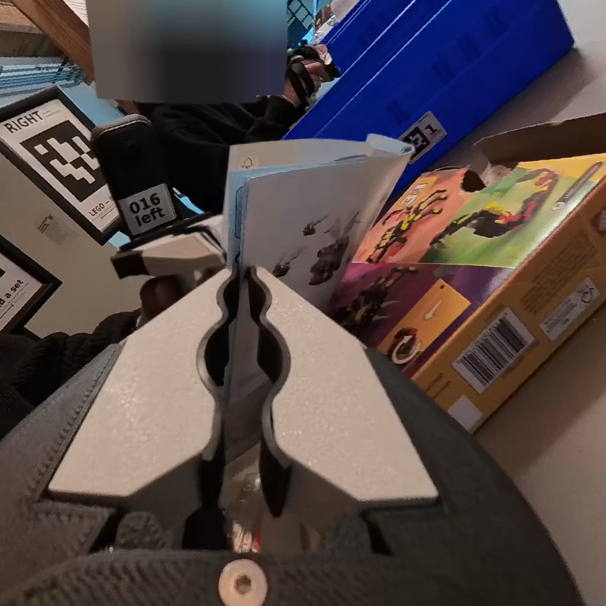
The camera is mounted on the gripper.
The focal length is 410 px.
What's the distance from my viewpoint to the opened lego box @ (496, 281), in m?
0.182 m
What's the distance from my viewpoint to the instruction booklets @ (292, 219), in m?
0.155 m
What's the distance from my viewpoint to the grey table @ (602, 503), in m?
0.148 m
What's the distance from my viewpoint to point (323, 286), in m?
0.208 m
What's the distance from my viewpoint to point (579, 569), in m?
0.140 m
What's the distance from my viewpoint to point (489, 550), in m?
0.062 m
